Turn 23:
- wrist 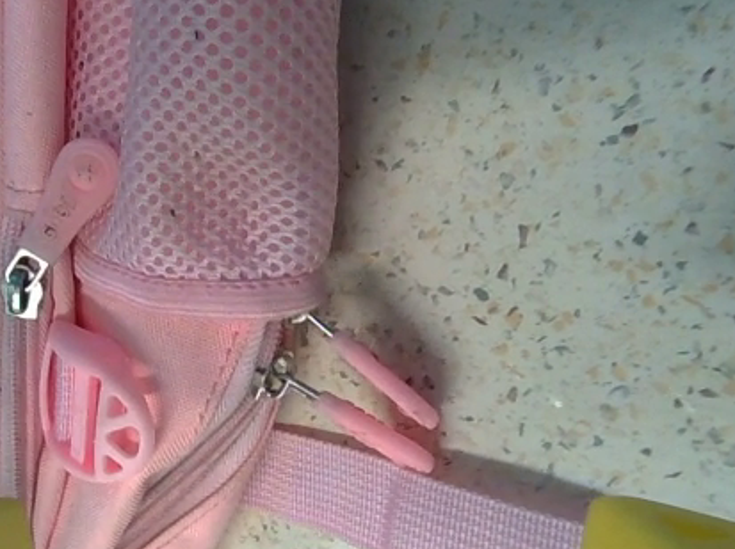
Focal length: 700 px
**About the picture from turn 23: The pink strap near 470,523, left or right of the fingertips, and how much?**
1.5 inches to the right

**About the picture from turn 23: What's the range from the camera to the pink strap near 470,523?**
6.2 inches

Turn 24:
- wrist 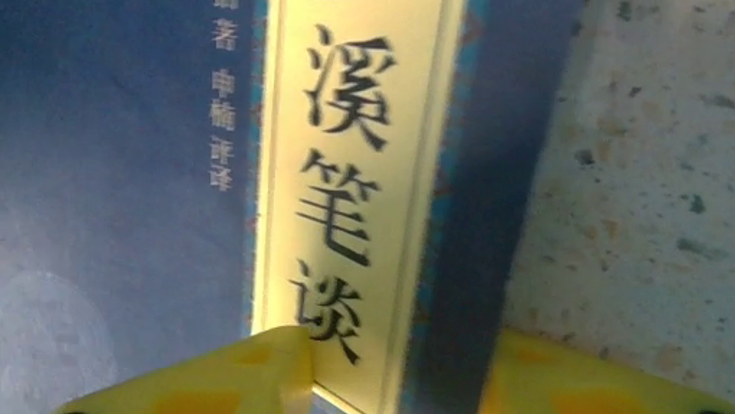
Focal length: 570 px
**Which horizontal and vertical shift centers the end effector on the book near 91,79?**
2.1 inches to the left, then 1.5 inches up

